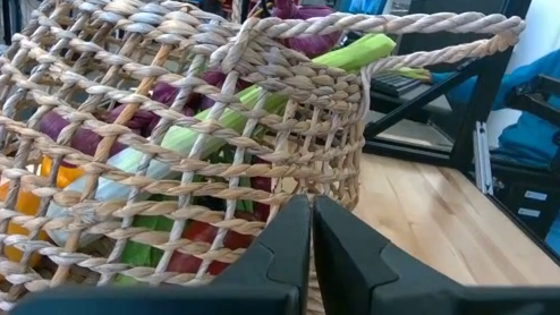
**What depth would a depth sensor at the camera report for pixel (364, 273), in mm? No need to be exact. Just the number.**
63

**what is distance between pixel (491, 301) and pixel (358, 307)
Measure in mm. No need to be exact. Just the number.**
33

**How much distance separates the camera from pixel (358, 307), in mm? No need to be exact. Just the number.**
64

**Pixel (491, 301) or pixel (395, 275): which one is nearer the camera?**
pixel (491, 301)

